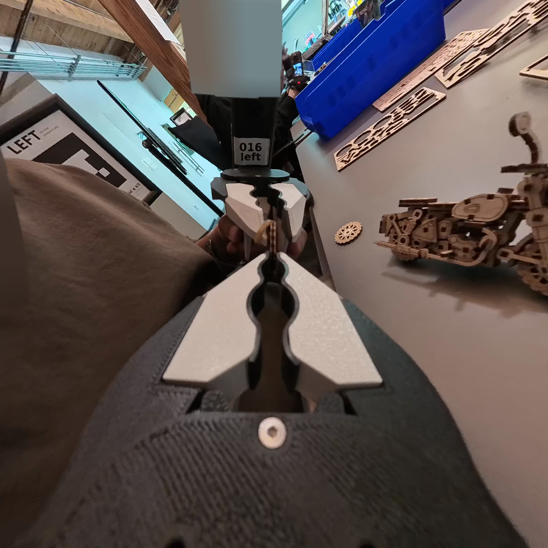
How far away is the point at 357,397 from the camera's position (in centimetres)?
6.1

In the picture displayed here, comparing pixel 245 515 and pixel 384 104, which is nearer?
pixel 245 515

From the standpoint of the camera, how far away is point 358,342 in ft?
0.247

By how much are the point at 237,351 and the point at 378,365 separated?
0.043 metres

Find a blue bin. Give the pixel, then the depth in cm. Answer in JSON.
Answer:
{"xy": [370, 65], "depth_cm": 46.2}

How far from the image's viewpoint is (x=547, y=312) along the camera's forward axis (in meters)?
0.121

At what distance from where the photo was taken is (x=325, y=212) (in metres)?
0.346

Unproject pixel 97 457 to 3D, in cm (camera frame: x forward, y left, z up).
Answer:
(4.9, 3.8, -3.9)

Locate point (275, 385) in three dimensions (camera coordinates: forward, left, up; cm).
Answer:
(19.3, -0.1, -9.4)

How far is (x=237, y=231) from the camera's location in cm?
21.3

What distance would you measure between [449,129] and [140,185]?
0.759m

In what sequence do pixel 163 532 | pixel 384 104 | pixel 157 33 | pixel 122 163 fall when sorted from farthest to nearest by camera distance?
1. pixel 157 33
2. pixel 122 163
3. pixel 384 104
4. pixel 163 532

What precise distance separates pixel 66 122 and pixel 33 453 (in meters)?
0.781

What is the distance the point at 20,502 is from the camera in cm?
11.2

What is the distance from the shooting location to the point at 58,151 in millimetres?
575

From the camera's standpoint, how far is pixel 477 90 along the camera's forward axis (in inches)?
11.05

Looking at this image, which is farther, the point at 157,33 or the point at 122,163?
the point at 157,33

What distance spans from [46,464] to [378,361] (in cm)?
17.7
